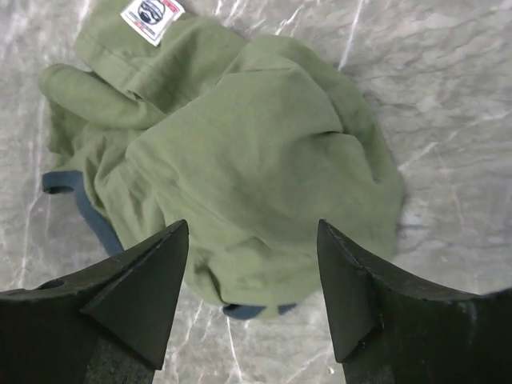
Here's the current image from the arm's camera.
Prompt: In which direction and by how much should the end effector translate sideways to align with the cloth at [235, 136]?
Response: 1.0 cm left or so.

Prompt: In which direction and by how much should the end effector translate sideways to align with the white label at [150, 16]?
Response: 9.6 cm left or so.

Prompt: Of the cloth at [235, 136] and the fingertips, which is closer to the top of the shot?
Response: The cloth at [235, 136] is closer to the top edge than the fingertips.

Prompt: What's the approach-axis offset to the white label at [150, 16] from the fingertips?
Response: The white label at [150, 16] is 21.2 cm ahead.

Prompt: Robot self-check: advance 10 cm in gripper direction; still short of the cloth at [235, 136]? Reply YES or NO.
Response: NO

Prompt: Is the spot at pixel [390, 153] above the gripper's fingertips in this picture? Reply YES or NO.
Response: YES.

